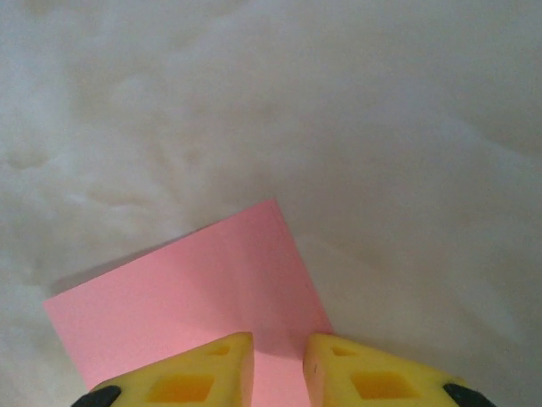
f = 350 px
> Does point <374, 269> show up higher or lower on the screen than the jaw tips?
higher
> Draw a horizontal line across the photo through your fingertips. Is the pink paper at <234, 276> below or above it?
above
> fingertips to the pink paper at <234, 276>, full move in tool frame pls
1.4 cm left / 1.6 cm up / 1.1 cm forward
